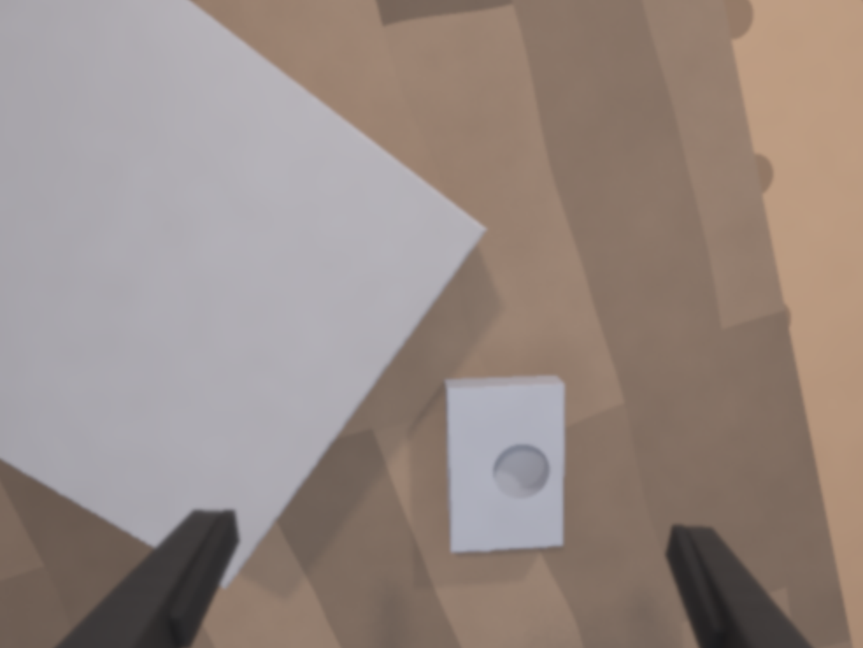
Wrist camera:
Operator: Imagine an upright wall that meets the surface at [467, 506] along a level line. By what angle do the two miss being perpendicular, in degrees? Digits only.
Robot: 0
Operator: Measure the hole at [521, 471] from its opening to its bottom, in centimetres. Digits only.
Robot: 1.0
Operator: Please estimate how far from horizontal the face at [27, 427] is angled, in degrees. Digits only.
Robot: 0
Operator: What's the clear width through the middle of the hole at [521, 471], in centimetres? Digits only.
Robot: 2.2
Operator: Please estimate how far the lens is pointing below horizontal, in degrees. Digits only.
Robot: 83
